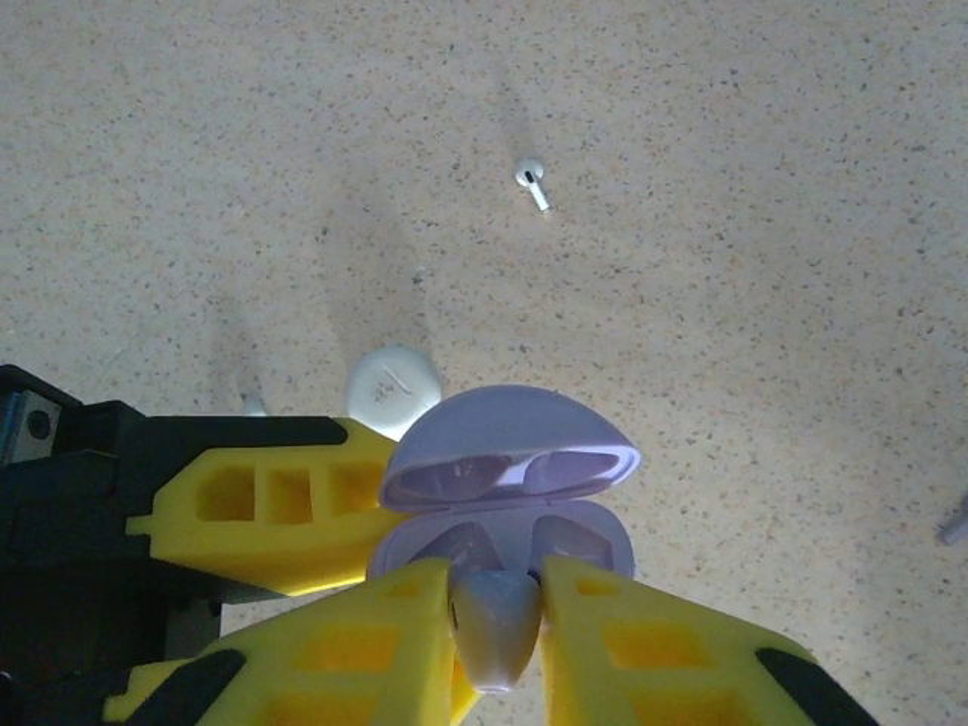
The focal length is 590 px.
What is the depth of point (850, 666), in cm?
26.7
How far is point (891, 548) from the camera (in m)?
0.277
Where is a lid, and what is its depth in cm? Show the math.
Location: (499, 442)
Opposite edges: (394, 453), (622, 434)
Span in the image = sqrt((622 - 394)**2 + (453 - 434)**2) = 229 px
Actual span ~ 4.0 cm
Distance = focal length * actual span / span in the image = 590 * 4.0 / 229 = 10.3 cm
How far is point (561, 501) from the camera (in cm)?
11.0
